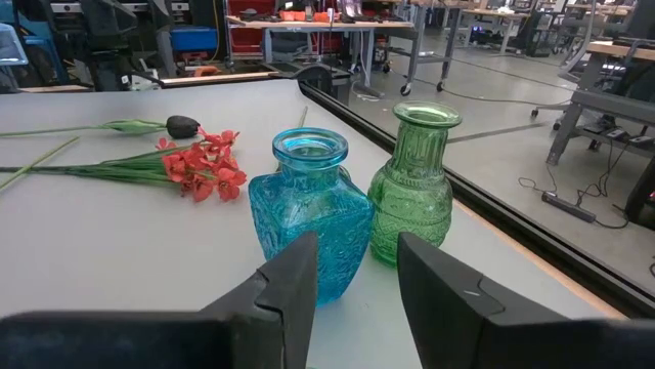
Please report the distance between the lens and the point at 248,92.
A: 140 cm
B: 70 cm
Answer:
B
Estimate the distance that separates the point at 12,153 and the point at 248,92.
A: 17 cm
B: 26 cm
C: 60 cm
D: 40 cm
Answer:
D
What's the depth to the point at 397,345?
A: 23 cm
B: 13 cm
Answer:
A
